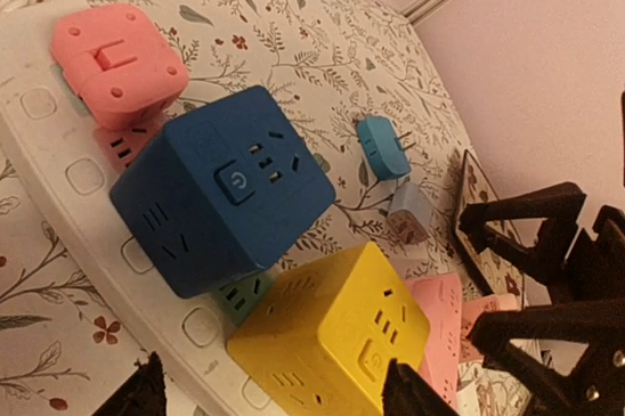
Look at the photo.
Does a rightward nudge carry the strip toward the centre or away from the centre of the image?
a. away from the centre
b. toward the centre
b.

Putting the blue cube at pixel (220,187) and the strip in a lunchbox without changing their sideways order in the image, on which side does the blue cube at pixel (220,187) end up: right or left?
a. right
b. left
a.

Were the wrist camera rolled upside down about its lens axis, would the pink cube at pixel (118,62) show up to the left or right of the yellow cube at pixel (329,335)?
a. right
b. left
a.

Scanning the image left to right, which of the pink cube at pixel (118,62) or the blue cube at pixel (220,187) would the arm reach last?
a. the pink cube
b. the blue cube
b.

